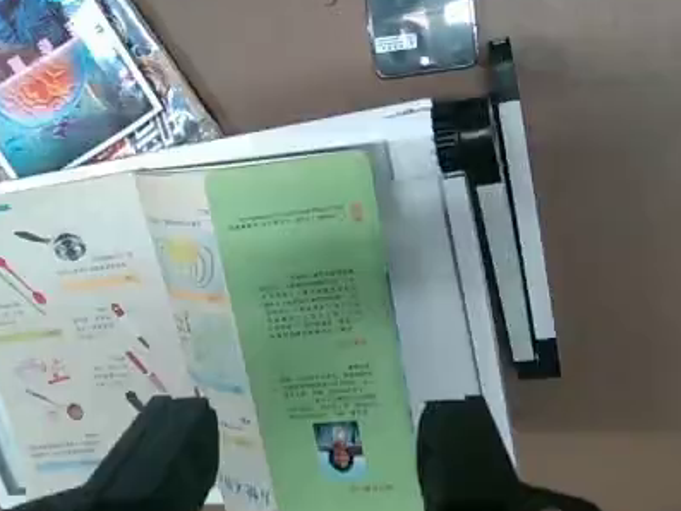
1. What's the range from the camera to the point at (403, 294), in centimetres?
40.8 cm
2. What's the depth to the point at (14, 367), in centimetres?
50.0 cm
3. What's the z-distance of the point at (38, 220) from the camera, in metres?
0.447 m
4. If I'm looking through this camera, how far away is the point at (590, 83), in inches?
17.6 in
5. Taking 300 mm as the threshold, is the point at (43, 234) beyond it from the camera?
yep
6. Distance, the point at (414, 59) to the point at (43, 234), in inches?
11.1 in
